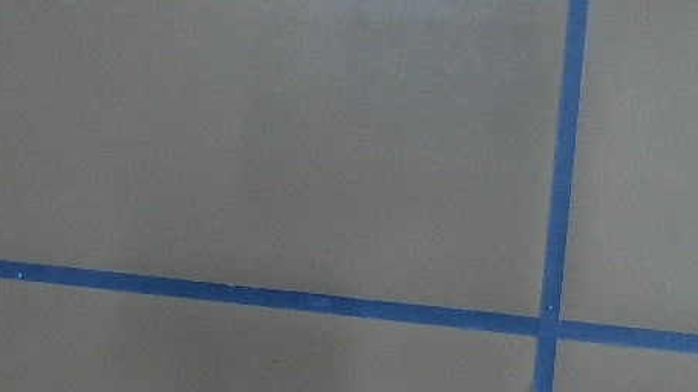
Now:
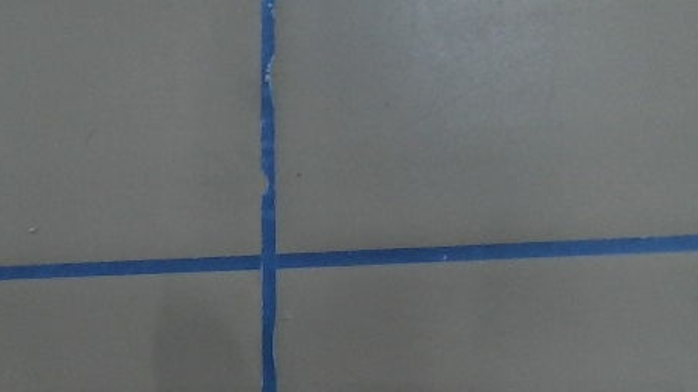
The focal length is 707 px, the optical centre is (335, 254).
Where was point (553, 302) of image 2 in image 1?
[123, 342]
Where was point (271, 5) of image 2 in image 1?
out of view
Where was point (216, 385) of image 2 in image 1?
out of view
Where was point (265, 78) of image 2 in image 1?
out of view
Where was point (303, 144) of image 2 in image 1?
out of view
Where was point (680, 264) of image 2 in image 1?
[262, 320]
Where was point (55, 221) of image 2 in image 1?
out of view
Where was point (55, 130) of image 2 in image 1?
out of view
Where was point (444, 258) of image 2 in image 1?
[19, 274]
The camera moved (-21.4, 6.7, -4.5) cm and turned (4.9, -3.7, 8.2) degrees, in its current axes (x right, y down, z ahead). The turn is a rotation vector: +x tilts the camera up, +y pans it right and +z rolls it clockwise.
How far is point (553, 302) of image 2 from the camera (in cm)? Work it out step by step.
Same point in image 1: (123, 342)
Lens distortion: small
Without the rotation = (123, 342) rotated by (-4.9, 3.7, -8.2) degrees = (188, 428)
Shift in x = 188 − 553 = -365 px
Pixels from centre = 188 − 335 = -147 px
Depth = (focal length × move right − pixels from centre × move ahead) ÷ shift = (707 × (-21.4) − (-147) × (-4.5)) ÷ (-365) = (-15129.8 − 661.5) ÷ (-365) = -15791.3 ÷ (-365) = 43.3 cm
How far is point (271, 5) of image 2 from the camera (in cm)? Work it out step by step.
Same point in image 1: out of view, so can't triangulate
Depth ≈ 49.0 cm
